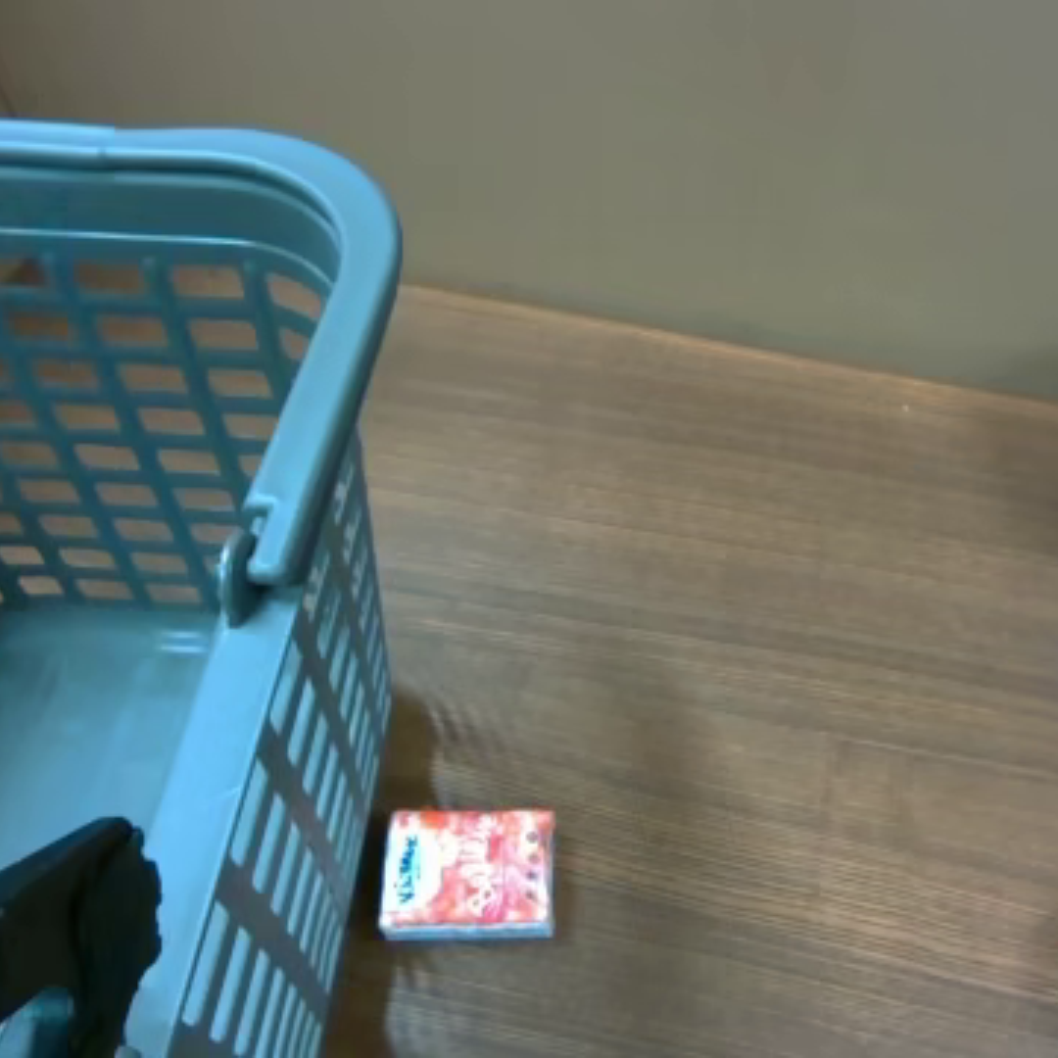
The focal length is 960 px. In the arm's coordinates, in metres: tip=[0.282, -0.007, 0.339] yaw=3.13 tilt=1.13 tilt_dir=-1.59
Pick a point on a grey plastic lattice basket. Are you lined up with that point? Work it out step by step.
Grey plastic lattice basket: at (39, 318)
Going straight down, the gripper lands: below the image
Error right in the image ≈ -0.220 m
Error up in the image ≈ 0.248 m
Image right, in the arm's axes = (cos(yaw), sin(yaw)) = (cos(3.13), sin(3.13)) = (-1.000, 0.012)
Image up, in the arm's axes = (-sin(yaw), cos(yaw)) = (-0.012, -1.000)
Move = error right · image right + error up · image up = -0.220 · (-1.000, 0.012) + 0.248 · (-0.012, -1.000) = (0.217, -0.251) m
New position = tip + move = (0.282, -0.007) + (0.217, -0.251) = (0.499, -0.258) m
Length of the move = √(0.217² + (-0.251)²) = 0.332 m
Lined up (within 0.02 m)? 0.332 ≥ 0.02, so no
